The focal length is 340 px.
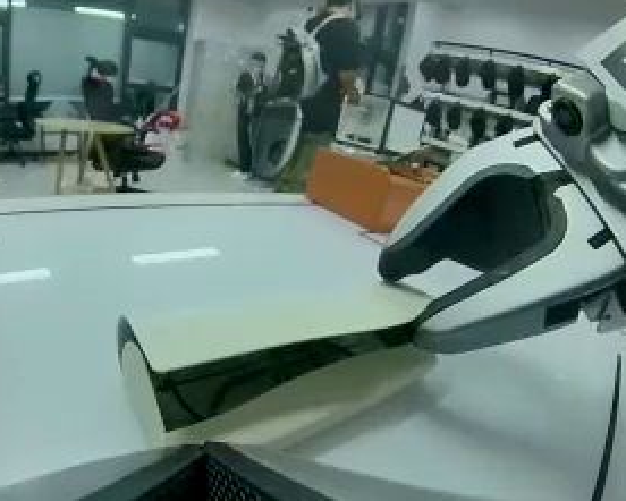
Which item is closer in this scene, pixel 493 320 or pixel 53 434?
pixel 53 434

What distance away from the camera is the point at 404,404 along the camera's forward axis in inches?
7.06

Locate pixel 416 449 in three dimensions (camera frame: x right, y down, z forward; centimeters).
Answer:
(5.3, 9.2, 15.2)

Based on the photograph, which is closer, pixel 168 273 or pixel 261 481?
pixel 261 481

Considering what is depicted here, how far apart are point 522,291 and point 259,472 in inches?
4.67

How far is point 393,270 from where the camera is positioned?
19.7 cm

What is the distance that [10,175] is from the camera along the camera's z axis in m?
2.673

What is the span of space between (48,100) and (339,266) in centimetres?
472.6

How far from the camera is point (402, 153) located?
3.035 m

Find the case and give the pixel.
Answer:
(264, 347)

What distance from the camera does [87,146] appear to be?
1936 millimetres

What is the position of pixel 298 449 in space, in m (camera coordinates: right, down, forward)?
(-0.002, 0.083, 0.131)

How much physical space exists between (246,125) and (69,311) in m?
4.295

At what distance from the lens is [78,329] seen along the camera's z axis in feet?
0.481

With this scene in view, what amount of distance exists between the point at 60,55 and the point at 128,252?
16.629ft

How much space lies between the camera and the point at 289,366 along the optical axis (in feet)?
0.487

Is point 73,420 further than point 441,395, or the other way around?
point 441,395

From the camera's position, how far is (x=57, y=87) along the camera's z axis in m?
3.472
